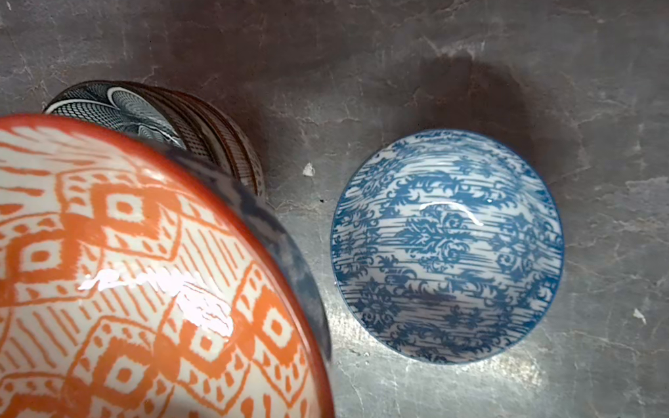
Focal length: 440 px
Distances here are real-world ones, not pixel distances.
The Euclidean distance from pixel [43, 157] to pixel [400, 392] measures 27.0 cm.
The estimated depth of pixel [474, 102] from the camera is 27.0 cm.
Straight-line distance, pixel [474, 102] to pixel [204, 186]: 22.0 cm.
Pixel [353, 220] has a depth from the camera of 25.6 cm.
